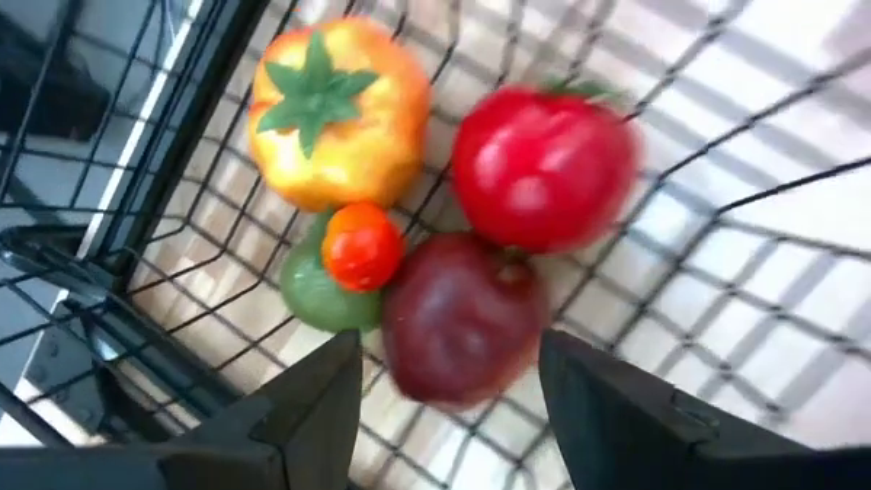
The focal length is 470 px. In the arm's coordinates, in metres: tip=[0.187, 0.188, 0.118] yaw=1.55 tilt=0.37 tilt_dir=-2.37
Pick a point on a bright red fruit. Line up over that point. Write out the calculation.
Bright red fruit: at (546, 147)
Where the gripper would land: (487, 301)
Gap right in the picture ≈ 0.021 m
Gap up in the picture ≈ 0.053 m
Picture right, in the arm's axes = (cos(yaw), sin(yaw)) = (cos(1.55), sin(1.55)) = (0.021, 1.000)
Picture up, in the arm's axes = (-sin(yaw), cos(yaw)) = (-1.000, 0.021)
Move = gap right × picture right + gap up × picture up = 0.021 × (0.021, 1.000) + 0.053 × (-1.000, 0.021) = (-0.053, 0.022) m
Target = tip + move = (0.187, 0.188) + (-0.053, 0.022) = (0.134, 0.210) m
Length of the move = √((-0.053)² + 0.022²) = 0.057 m
Lined up before moving (within 0.02 m)? 0.057 ≥ 0.02, so no
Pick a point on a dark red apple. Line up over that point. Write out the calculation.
Dark red apple: at (466, 297)
Where the gripper would land: (487, 301)
Gap right in the picture ≈ -0.007 m
Gap up in the picture ≈ 0.002 m
Picture right, in the arm's axes = (cos(yaw), sin(yaw)) = (cos(1.55), sin(1.55)) = (0.021, 1.000)
Picture up, in the arm's axes = (-sin(yaw), cos(yaw)) = (-1.000, 0.021)
Move = gap right × picture right + gap up × picture up = -0.007 × (0.021, 1.000) + 0.002 × (-1.000, 0.021) = (-0.002, -0.007) m
Target = tip + move = (0.187, 0.188) + (-0.002, -0.007) = (0.185, 0.181) m
Length of the move = √((-0.002)² + (-0.007)²) = 0.007 m
Lined up before moving (within 0.02 m)? 0.007 < 0.02, so yes
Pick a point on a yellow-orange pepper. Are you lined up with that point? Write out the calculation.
Yellow-orange pepper: at (342, 89)
Where the gripper would land: (487, 301)
Gap right in the picture ≈ -0.053 m
Gap up in the picture ≈ 0.079 m
Picture right, in the arm's axes = (cos(yaw), sin(yaw)) = (cos(1.55), sin(1.55)) = (0.021, 1.000)
Picture up, in the arm's axes = (-sin(yaw), cos(yaw)) = (-1.000, 0.021)
Move = gap right × picture right + gap up × picture up = -0.053 × (0.021, 1.000) + 0.079 × (-1.000, 0.021) = (-0.080, -0.051) m
Target = tip + move = (0.187, 0.188) + (-0.080, -0.051) = (0.107, 0.137) m
Length of the move = √((-0.080)² + (-0.051)²) = 0.095 m
Lined up (within 0.02 m)? 0.095 ≥ 0.02, so no
